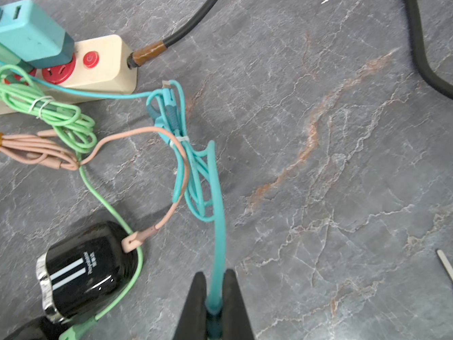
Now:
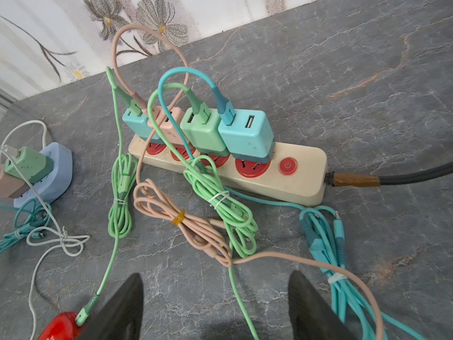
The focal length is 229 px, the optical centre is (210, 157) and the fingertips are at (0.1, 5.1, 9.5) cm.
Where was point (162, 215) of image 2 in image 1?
out of view
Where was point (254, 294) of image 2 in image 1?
[102, 178]
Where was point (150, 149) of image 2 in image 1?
out of view
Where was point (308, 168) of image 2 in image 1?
[108, 55]
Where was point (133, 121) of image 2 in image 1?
out of view
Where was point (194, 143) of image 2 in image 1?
out of view
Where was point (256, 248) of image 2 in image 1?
[96, 140]
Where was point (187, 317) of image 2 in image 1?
[49, 233]
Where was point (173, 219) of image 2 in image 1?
out of view
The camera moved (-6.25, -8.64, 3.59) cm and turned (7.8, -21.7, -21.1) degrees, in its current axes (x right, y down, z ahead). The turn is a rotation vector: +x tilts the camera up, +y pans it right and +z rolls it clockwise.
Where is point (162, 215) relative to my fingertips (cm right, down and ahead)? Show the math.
Same point in image 1: out of view, so can't triangulate
Estimated depth ≈ 21.5 cm
Right of the camera ≈ -4.6 cm
Down from the camera ≈ 5.1 cm
From the fingertips = (right, down, depth) − fingertips = (-4.6, 5.1, 21.5) − (0.1, 5.1, 9.5) = (-4.7, 0.0, 12.0) cm
Is that point where the fingertips would close? no
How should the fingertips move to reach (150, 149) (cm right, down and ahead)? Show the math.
Same point in image 1: out of view, so can't triangulate
Estimated depth ≈ 29.5 cm
Right of the camera = (x − centre x) × depth ÷ focal length = (150 − 210) × 29.5 ÷ 229 = -7.7 cm
Down from the camera = (y − centre y) × depth ÷ focal length = (149 − 157) × 29.5 ÷ 229 = -1.0 cm
From the fingertips = (right, down, depth) − fingertips = (-7.7, -1.0, 29.5) − (0.1, 5.1, 9.5) = (-7.8, -6.1, 20.0) cm
Is that point where the fingertips would close? no
